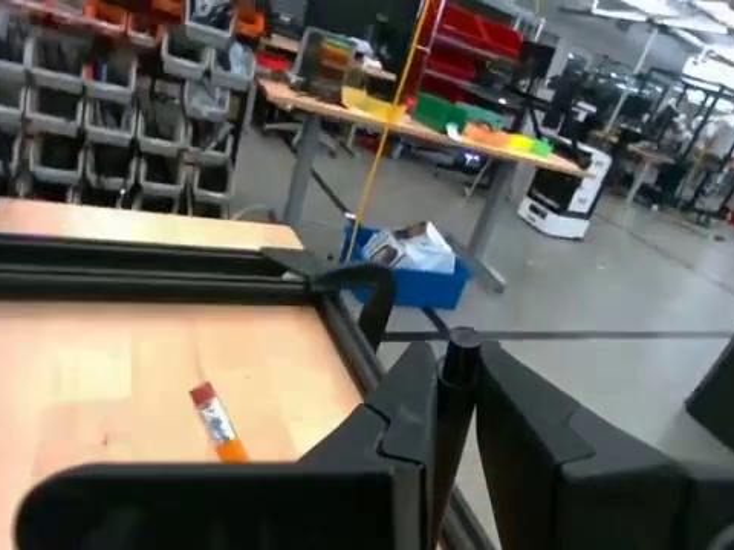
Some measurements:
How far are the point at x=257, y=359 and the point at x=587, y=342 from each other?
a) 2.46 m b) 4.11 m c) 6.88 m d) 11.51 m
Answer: a) 2.46 m
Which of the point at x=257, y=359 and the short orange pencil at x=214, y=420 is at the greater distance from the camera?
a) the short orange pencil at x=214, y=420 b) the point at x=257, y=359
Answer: b) the point at x=257, y=359
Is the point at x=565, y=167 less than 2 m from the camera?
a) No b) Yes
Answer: a) No
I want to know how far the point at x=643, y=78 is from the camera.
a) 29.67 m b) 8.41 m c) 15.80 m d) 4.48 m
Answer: d) 4.48 m
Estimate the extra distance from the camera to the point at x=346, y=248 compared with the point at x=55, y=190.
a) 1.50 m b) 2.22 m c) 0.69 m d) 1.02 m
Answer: c) 0.69 m
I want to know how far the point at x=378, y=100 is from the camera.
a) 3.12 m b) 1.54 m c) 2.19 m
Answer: c) 2.19 m
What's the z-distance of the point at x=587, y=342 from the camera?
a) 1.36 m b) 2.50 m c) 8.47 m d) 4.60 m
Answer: b) 2.50 m
